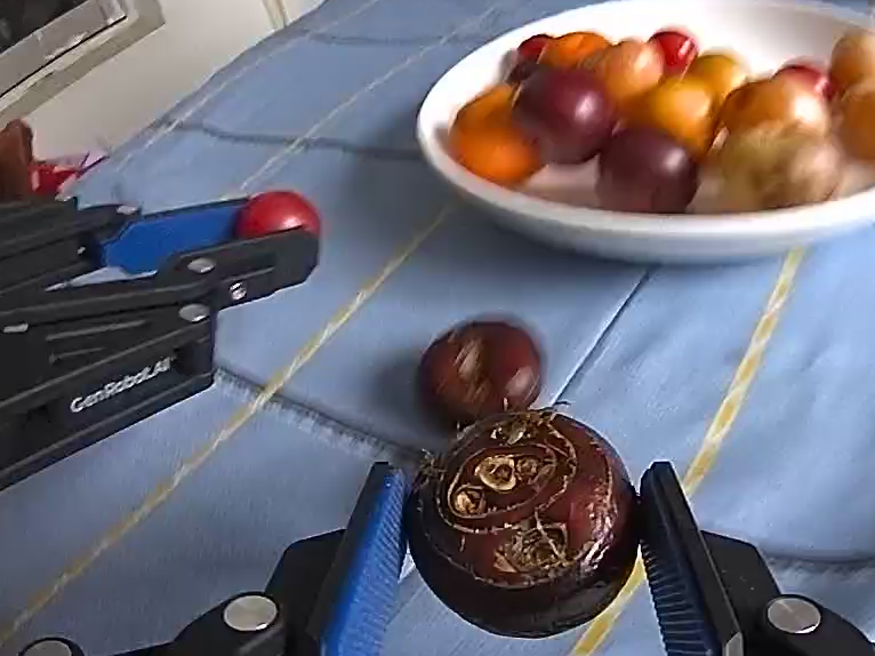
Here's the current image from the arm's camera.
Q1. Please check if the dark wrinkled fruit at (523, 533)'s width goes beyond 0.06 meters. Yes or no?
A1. No

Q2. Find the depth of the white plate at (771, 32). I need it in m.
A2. 0.378 meters

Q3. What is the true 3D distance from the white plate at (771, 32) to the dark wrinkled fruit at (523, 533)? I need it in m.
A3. 0.365 meters

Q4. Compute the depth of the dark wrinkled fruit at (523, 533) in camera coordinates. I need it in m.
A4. 0.108 meters

